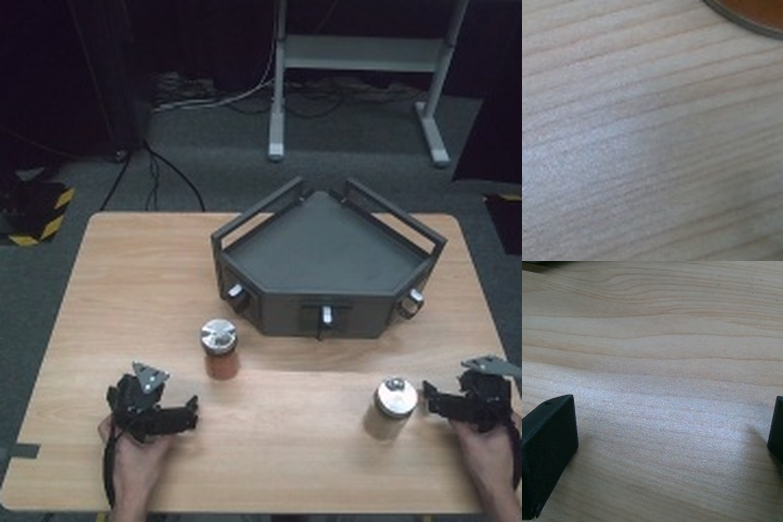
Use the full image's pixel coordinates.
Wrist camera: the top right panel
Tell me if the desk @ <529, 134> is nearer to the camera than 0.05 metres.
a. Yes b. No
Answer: b
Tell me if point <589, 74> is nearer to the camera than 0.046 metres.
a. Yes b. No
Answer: b
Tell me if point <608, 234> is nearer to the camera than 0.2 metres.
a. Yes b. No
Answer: a
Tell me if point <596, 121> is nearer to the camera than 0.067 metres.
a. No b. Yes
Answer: a
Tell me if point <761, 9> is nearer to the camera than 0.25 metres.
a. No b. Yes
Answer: b
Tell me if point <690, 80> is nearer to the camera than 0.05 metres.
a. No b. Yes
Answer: a
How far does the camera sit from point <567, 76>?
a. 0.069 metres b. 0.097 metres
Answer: b
